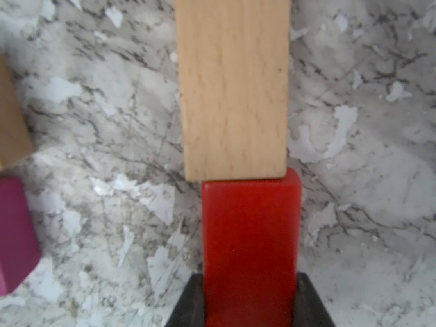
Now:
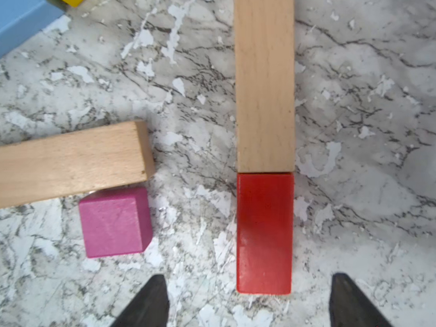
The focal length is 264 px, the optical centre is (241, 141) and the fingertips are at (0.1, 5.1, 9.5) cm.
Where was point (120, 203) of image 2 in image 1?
out of view
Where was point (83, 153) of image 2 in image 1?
out of view
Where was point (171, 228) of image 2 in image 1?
[73, 244]
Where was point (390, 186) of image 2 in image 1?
[423, 176]
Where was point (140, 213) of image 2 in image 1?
[0, 226]
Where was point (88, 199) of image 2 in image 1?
out of view
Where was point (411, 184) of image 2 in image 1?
out of view
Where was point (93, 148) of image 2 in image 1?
out of view
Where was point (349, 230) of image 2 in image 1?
[356, 240]
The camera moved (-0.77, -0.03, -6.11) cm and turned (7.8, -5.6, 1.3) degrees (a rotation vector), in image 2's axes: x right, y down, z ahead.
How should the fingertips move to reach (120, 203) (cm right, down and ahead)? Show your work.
In image 1: out of view, so can't triangulate
Depth ~ 13.4 cm
Right of the camera ~ -6.2 cm
Down from the camera ~ 3.0 cm
Offset = (right, down, depth) - fingertips = (-6.2, 3.0, 13.4) - (0.1, 5.1, 9.5) = (-6.3, -2.1, 3.9) cm
Between the fingers? no
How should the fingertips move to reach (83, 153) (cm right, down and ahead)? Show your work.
In image 1: out of view, so can't triangulate
Depth ~ 13.2 cm
Right of the camera = (x - centre x) * depth / focal length = (83 - 241) * 13.2 / 264 = -7.9 cm
Down from the camera = (y - centre y) * depth / focal length = (153 - 141) * 13.2 / 264 = 0.6 cm
Offset = (right, down, depth) - fingertips = (-7.9, 0.6, 13.2) - (0.1, 5.1, 9.5) = (-8.0, -4.5, 3.7) cm
Between the fingers? no
